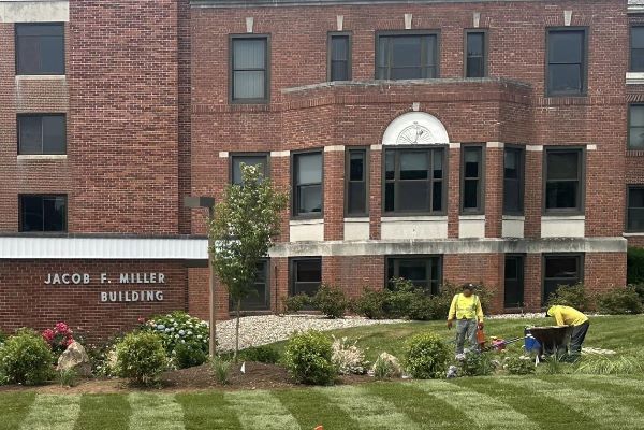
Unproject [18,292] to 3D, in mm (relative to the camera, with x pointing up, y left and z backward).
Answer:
(-1582, 6165, -14367)

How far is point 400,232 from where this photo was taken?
20906 millimetres

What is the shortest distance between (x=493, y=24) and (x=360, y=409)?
16.2 meters

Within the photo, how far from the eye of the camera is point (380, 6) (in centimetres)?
2212

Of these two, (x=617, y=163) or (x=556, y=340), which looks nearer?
(x=556, y=340)

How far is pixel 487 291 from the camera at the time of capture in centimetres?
2011

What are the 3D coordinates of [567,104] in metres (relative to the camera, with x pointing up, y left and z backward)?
(3.43, -7.65, -22.03)

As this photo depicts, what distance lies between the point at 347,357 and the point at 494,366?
8.31ft

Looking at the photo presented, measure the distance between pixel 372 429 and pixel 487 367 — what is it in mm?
4162

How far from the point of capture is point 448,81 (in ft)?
67.5

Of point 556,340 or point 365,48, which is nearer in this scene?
point 556,340

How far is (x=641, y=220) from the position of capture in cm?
2952

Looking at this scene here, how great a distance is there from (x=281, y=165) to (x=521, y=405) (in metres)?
14.5

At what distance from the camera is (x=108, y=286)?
14742mm

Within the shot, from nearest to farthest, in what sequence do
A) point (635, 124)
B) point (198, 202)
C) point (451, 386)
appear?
point (451, 386), point (198, 202), point (635, 124)

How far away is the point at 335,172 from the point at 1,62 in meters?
11.6

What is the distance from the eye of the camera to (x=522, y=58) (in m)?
22.0

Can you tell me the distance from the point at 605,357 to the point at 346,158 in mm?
10175

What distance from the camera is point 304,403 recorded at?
9.36m

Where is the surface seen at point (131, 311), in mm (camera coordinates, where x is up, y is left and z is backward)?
(-2017, 4000, -14836)

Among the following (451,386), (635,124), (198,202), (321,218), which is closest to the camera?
(451,386)

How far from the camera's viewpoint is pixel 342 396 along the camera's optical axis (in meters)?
9.80

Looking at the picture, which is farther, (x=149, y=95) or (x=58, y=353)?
(x=149, y=95)
